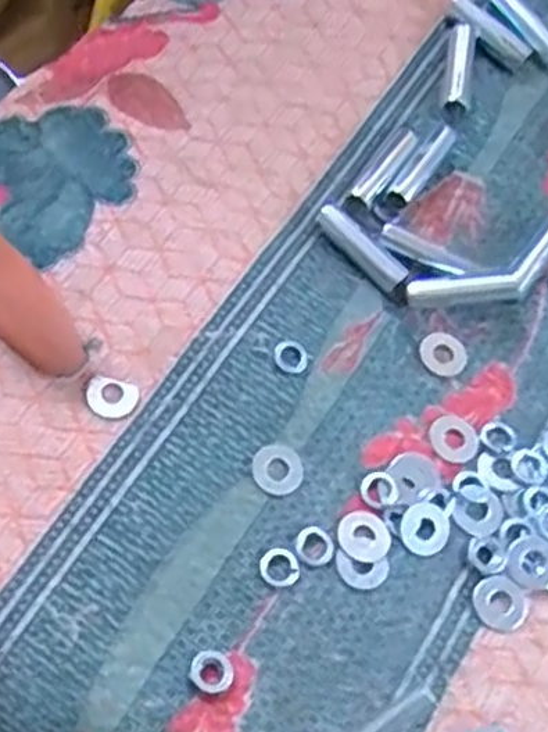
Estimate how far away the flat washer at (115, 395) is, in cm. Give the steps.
Edge pixels: (84, 397), (140, 397)
Real size ≈ 2.0 cm
Size in pixels = 140 - 84 = 56 px
Focal length ≈ 850 px
Distance from the camera = focal length · real size / size in pixels = 850 · 2.0 / 56 = 30.4 cm
